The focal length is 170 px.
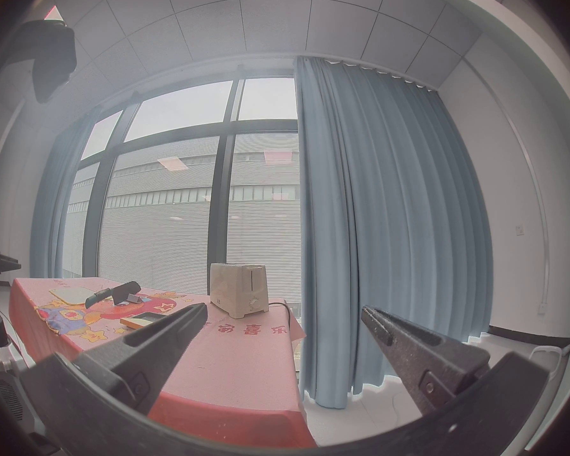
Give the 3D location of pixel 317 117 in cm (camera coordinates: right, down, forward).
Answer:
(20.6, -70.1, 92.4)

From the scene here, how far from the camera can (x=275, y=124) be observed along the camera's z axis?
1236 mm

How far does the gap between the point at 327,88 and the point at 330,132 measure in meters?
0.543

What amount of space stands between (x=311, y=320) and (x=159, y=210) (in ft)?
4.512

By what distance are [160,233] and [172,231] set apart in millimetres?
114

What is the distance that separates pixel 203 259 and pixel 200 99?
63.13 inches

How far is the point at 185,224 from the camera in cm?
113.2

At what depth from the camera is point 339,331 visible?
72.6cm

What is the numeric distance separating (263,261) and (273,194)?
455mm

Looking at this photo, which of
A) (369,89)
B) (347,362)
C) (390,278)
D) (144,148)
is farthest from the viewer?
(144,148)

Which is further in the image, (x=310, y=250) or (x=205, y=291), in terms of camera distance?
(x=205, y=291)

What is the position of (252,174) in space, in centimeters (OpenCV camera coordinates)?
(-24.6, -40.2, 118.6)

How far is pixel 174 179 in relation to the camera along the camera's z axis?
1199 millimetres

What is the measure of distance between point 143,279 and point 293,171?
1.475 m

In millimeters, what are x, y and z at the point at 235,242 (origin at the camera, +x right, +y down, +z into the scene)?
(-328, 96, 1072)

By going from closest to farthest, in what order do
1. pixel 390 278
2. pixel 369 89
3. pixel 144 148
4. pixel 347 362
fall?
pixel 347 362, pixel 390 278, pixel 369 89, pixel 144 148

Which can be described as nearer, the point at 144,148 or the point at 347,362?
the point at 347,362

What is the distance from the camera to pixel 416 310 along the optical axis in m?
0.803

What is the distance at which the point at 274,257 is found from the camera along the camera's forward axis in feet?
3.445

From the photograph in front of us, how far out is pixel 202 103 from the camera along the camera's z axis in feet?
4.324

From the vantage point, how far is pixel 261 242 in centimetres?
107.0

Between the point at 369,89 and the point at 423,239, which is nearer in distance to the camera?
the point at 423,239

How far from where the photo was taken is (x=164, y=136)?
124.9 cm
